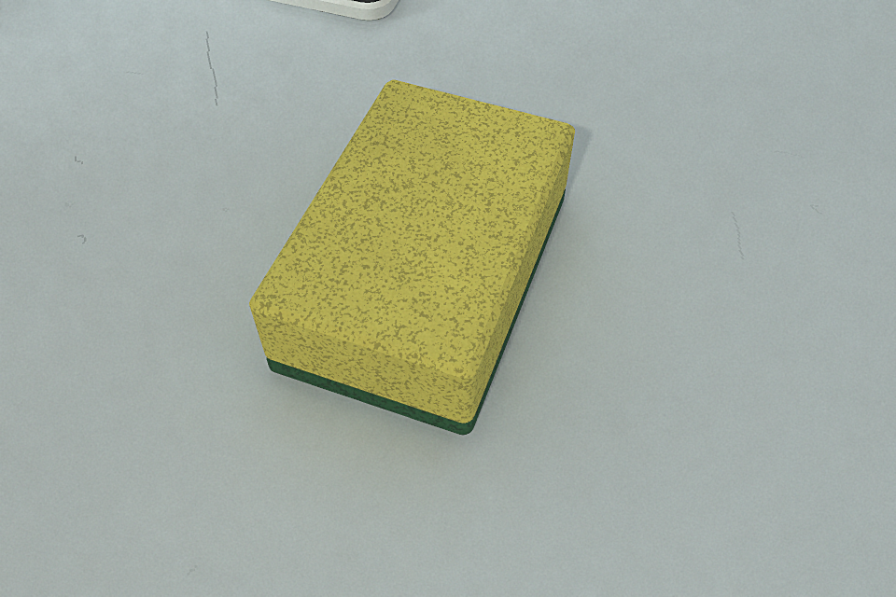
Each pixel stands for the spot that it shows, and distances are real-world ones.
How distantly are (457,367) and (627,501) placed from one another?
59mm

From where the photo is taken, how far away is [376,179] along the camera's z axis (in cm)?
24.8

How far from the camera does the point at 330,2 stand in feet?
1.12

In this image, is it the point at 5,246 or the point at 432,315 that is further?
the point at 5,246

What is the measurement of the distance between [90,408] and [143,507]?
3.6 centimetres

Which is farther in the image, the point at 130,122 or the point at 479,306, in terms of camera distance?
the point at 130,122

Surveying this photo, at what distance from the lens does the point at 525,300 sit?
0.867 feet

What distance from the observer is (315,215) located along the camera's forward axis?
240 millimetres

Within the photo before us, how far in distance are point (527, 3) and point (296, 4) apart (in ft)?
0.31

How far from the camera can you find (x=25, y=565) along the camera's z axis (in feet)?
0.71

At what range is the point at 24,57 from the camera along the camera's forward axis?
0.33m

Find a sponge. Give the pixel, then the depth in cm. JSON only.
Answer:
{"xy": [416, 255], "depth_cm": 23.2}

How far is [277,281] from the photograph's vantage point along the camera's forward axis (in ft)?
0.74

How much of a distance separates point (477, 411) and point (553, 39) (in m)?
0.17

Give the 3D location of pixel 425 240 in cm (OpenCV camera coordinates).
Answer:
(-0.6, -1.6, 23.5)

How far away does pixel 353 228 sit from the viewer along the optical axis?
0.779 feet

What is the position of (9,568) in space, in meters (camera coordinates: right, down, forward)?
(-0.109, 0.067, 0.216)

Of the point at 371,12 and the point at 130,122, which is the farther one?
the point at 371,12
